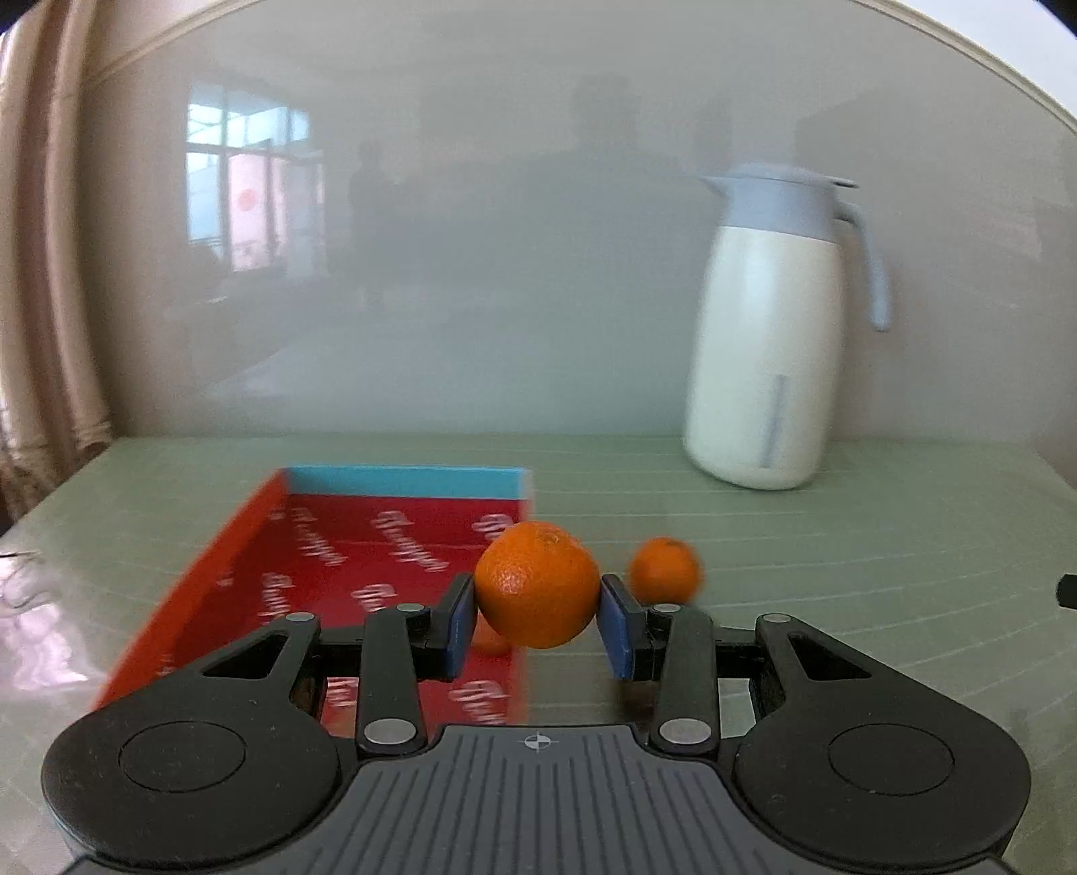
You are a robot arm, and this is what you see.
<question>The box near (342,545): which way does the orange near (536,578) have to move to get there, right or left?</question>
<answer>left</answer>
<question>I'm curious, is the orange near (536,578) narrower than 6 cm?</question>
<answer>yes</answer>
<question>From the camera's point of view, does the box near (342,545) need to move closer or farther to get to the orange near (536,578)?</question>
<answer>closer</answer>
